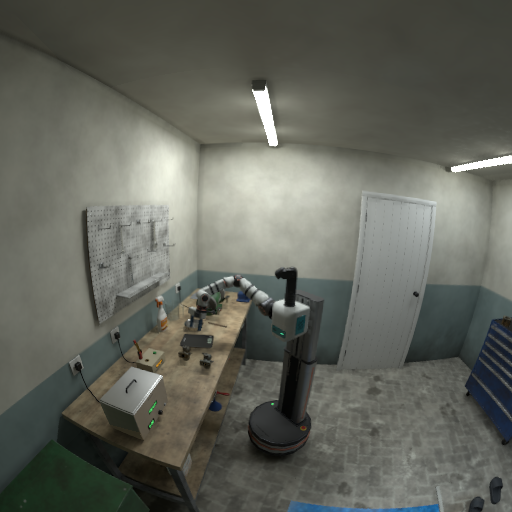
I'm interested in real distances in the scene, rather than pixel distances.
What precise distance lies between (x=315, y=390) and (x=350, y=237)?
5.436 feet

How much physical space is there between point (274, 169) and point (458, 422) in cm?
326.4

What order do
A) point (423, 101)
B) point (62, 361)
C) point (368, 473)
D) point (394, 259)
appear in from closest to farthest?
point (62, 361) < point (423, 101) < point (368, 473) < point (394, 259)

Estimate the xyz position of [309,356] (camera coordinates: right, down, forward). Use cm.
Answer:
(33.8, 63.5, 141.0)

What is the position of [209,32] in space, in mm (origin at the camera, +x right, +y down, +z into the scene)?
(-175, -839, 618)

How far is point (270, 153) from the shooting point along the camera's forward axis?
2.31 metres

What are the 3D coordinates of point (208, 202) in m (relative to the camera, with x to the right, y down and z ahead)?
(-0.506, -0.570, 2.494)

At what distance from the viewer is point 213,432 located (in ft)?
4.67

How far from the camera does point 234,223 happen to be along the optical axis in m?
2.50

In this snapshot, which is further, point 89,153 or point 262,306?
point 262,306

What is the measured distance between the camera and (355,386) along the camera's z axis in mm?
2237

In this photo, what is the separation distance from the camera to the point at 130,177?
1.31 metres

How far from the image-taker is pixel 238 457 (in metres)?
1.41

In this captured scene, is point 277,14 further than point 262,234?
No

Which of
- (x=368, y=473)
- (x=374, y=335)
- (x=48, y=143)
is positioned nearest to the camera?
(x=48, y=143)

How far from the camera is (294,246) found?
8.086 ft

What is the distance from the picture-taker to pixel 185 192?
2.18 metres

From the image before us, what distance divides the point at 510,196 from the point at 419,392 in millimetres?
2540

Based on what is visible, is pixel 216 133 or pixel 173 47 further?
pixel 216 133

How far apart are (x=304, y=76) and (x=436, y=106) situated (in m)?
0.79

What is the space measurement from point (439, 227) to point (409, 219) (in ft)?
1.67

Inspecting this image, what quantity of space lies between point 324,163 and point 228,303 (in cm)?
169.2

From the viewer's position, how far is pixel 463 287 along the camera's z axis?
2.26 m
